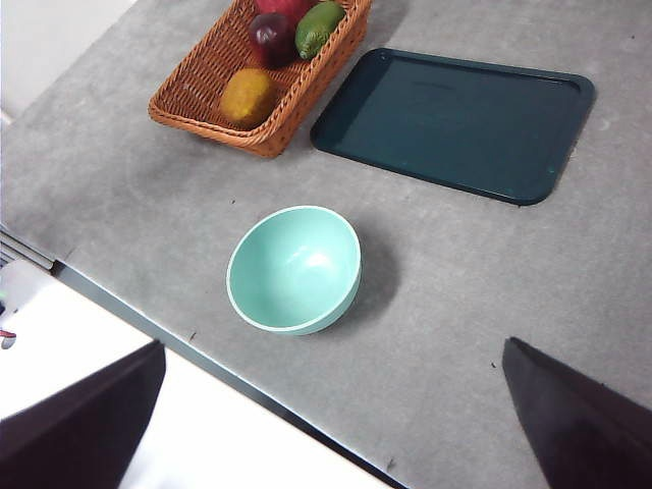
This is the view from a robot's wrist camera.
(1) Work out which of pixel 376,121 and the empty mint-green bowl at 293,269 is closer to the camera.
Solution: The empty mint-green bowl at 293,269.
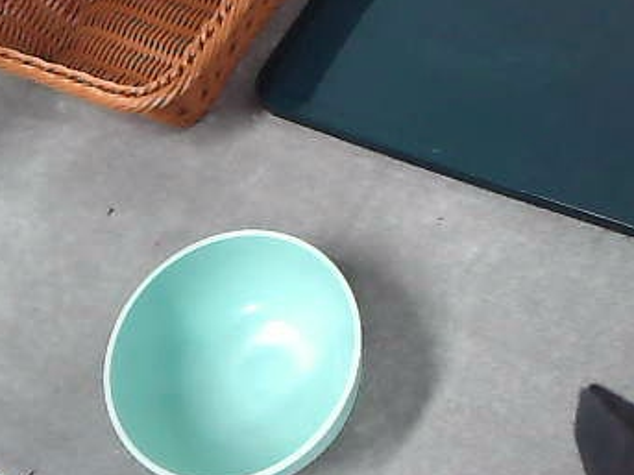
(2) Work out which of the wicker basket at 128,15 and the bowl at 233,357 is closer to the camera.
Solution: The bowl.
